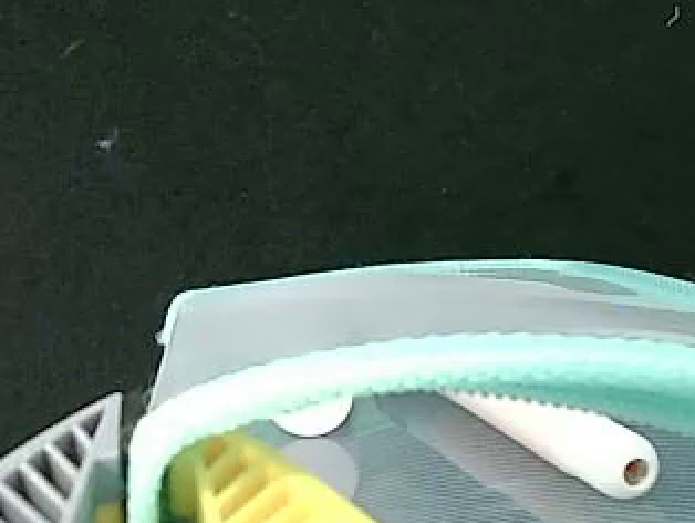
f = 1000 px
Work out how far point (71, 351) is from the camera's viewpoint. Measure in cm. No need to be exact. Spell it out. Twenty-nine centimetres.
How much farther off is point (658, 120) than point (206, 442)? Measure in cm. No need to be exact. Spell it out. Twenty-three centimetres.
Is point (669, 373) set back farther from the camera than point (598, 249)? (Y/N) N.
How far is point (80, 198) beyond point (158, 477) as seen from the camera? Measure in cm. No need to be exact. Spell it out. Twenty-one centimetres.
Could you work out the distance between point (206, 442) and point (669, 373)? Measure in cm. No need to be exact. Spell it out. Five centimetres.
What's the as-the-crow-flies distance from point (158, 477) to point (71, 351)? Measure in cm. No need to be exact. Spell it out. Nineteen centimetres.
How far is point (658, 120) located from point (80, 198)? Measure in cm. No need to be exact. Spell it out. Nineteen centimetres.
